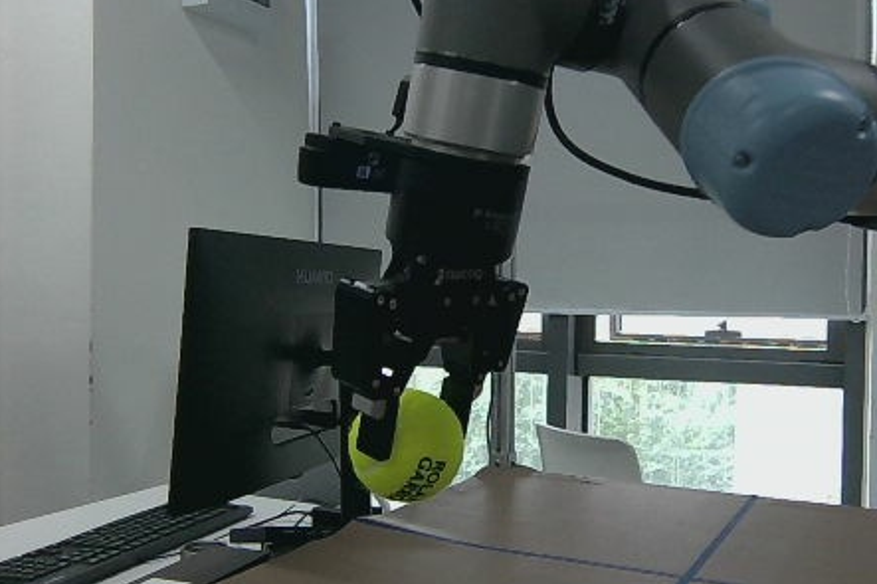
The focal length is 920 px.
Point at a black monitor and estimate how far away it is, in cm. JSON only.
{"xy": [258, 398], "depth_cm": 112.4}
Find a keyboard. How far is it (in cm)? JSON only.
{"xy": [48, 573], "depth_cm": 114.9}
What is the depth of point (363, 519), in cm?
111.0
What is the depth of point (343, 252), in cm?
133.7
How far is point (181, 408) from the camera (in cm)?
98.5
